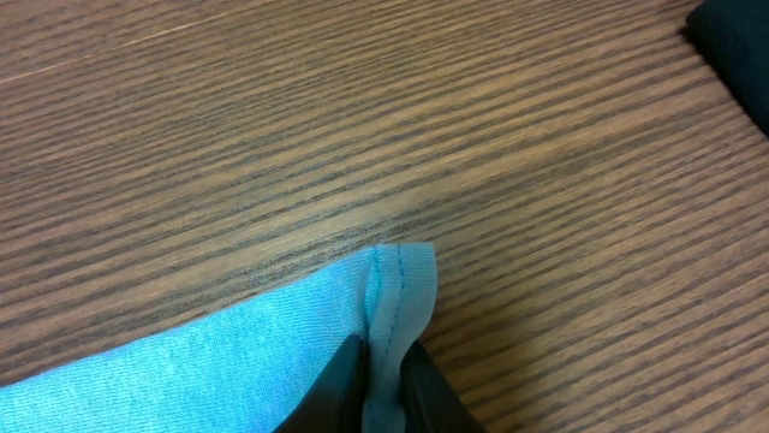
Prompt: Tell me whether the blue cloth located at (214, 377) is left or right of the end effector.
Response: left

